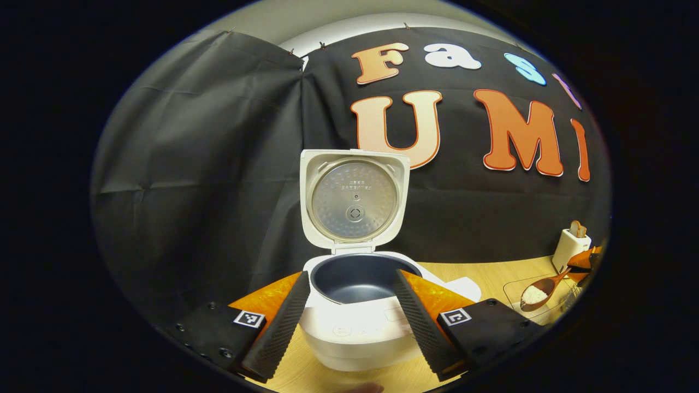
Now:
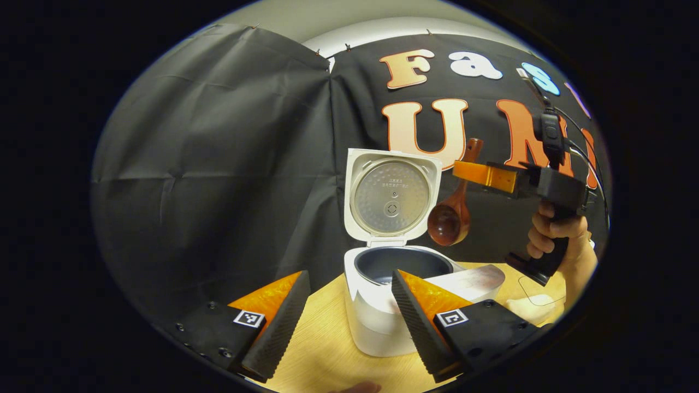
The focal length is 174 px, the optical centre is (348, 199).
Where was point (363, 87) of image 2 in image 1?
[334, 84]
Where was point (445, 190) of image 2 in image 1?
[420, 189]
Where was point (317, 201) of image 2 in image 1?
[286, 205]
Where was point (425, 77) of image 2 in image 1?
[397, 70]
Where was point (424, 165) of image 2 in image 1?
[389, 164]
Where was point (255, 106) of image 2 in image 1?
[221, 110]
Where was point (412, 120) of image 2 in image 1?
[382, 116]
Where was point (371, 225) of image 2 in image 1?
[333, 231]
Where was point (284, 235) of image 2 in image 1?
[255, 242]
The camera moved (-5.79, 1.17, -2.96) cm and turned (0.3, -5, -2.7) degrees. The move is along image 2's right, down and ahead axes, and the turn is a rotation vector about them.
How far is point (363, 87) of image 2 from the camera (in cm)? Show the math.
Match in image 1: (334, 84)
Lens distortion: too large to triangulate
Depth ~ 72.2 cm
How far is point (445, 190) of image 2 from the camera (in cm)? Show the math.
Match in image 1: (420, 189)
Lens distortion: too large to triangulate
Depth ~ 51.3 cm
